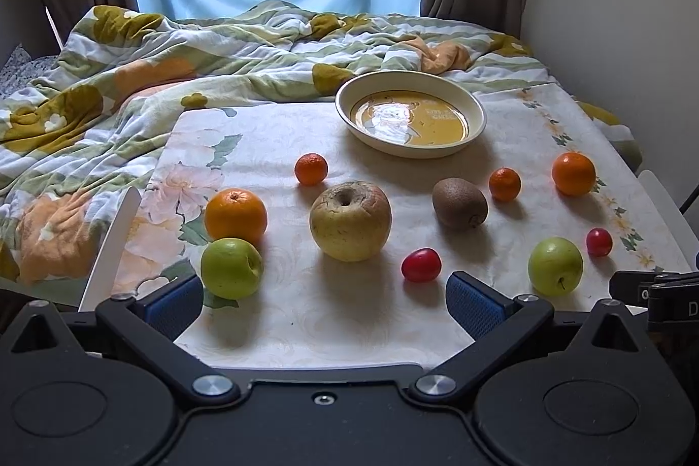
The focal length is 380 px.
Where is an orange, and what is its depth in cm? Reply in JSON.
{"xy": [235, 212], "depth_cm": 32.7}
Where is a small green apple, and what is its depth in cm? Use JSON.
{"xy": [232, 262], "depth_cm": 28.6}
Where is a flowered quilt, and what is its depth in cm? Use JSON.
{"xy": [20, 198], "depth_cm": 65.5}
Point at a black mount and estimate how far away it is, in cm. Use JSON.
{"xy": [556, 402], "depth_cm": 4.9}
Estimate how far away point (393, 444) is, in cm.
4.7
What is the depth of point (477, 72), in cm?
101.7
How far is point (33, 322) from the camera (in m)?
0.071
